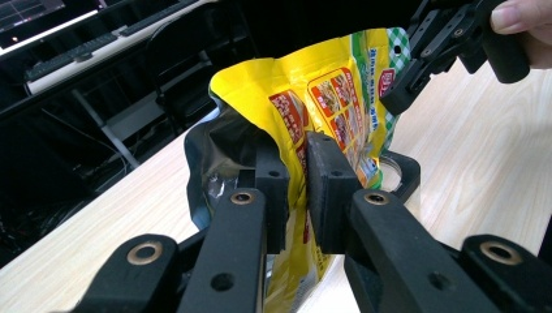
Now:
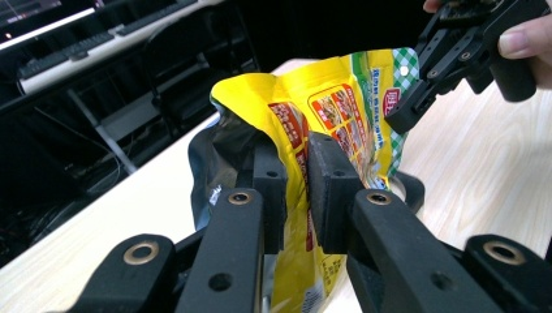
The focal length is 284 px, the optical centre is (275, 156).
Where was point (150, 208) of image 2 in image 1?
[153, 200]
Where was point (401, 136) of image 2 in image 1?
[395, 116]
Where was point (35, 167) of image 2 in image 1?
[44, 168]
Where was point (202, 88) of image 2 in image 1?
[205, 85]
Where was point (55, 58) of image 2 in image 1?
[60, 59]
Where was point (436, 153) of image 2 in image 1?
[436, 138]
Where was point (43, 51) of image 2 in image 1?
[49, 53]
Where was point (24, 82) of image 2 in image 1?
[30, 84]
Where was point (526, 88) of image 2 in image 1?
[520, 66]
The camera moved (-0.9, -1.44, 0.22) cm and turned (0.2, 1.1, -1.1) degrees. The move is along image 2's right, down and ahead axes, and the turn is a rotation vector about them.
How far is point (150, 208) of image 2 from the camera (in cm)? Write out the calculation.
In image 1: (153, 200)
Lens distortion: small
Corrected for the turn = (153, 200) rotated by (-0.2, -1.1, 1.1) degrees = (146, 199)
Disparity in y = 199 − 208 = -9 px, too small to triangulate
Estimated depth ≈ 47.2 cm
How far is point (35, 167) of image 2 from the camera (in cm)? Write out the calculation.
In image 1: (44, 168)
Lens distortion: small
Corrected for the turn = (44, 168) rotated by (-0.2, -1.1, 1.1) degrees = (35, 165)
Disparity in y = 165 − 167 = -2 px, too small to triangulate
Estimated depth ≈ 139.5 cm
